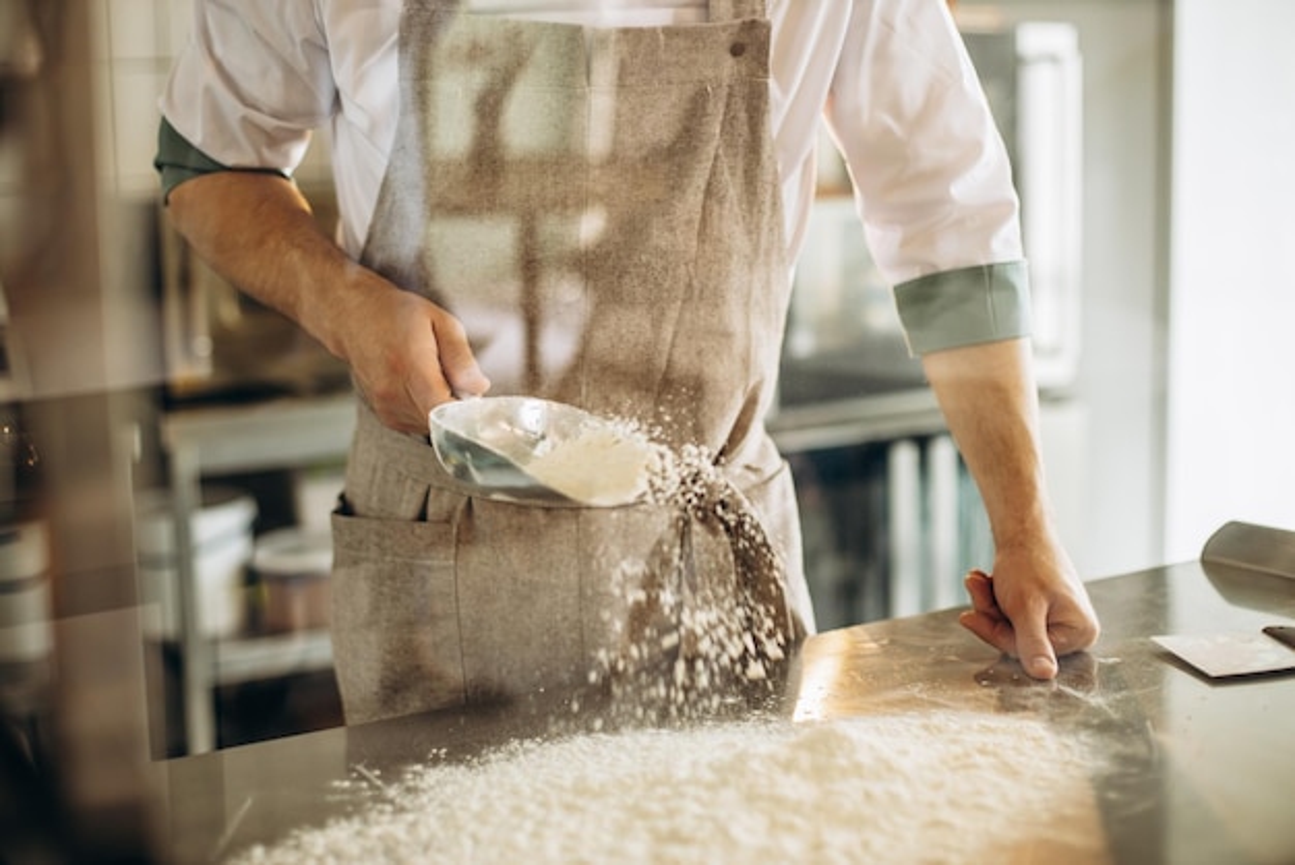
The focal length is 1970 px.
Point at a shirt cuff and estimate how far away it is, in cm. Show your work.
Pixel: (965, 307)
Opposite edges: (900, 319), (1029, 294)
Size in pixels = sqrt((1029 - 900)^2 + (319 - 294)^2) = 131 px
Actual size: about 12.3 cm
Distance = focal length * actual size / size in pixels = 1970 * 12.3 / 131 = 185.0 cm
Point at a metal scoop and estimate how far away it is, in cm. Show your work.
Pixel: (540, 452)
Opposite edges: (431, 433), (650, 470)
Size in pixels = sqrt((650 - 431)^2 + (470 - 433)^2) = 222 px
Actual size: about 18.5 cm
Distance = focal length * actual size / size in pixels = 1970 * 18.5 / 222 = 164.2 cm
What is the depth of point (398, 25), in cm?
171.2
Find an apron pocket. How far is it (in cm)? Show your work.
Pixel: (396, 617)
Opposite edges: (387, 520), (402, 712)
Size in pixels = sqrt((402 - 387)^2 + (712 - 520)^2) = 193 px
Actual size: about 17.4 cm
Distance = focal length * actual size / size in pixels = 1970 * 17.4 / 193 = 177.6 cm
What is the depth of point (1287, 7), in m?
2.386
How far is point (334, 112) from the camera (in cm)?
180.1
